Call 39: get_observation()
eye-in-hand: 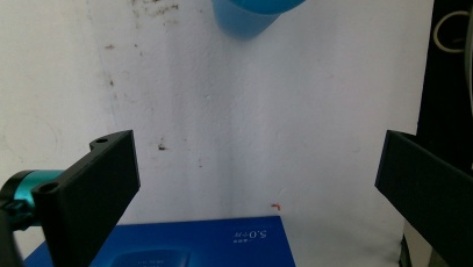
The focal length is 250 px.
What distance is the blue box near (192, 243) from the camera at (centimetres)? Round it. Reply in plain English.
Close to 24 centimeters.
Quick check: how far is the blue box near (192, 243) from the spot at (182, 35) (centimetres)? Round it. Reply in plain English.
About 20 centimeters apart.
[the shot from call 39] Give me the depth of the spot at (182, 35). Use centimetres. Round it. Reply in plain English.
Roughly 22 centimeters from the viewpoint.
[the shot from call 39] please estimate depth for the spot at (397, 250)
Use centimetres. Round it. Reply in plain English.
That's 30 centimeters.
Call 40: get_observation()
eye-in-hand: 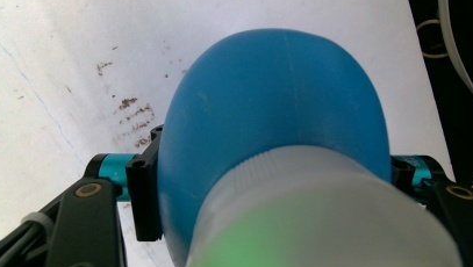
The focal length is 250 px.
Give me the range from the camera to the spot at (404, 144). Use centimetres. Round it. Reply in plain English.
Estimated at 23 centimeters.
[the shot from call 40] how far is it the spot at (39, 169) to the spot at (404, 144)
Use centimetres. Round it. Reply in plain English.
My estimate is 33 centimeters.
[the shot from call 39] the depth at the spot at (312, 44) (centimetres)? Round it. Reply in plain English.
23 centimeters.
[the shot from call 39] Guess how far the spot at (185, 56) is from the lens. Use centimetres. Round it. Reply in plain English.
Depth: 23 centimeters.
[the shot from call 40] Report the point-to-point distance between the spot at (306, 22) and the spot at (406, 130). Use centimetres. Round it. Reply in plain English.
Best guess: 13 centimeters.
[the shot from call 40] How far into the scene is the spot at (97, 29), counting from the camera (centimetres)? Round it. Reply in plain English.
That's 19 centimeters.
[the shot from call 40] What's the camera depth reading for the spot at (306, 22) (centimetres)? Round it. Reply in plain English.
Its depth is about 20 centimeters.
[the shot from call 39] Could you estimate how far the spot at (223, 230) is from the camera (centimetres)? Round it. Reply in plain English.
Roughly 26 centimeters.
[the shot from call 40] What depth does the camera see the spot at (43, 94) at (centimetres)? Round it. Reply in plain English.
Around 20 centimeters.
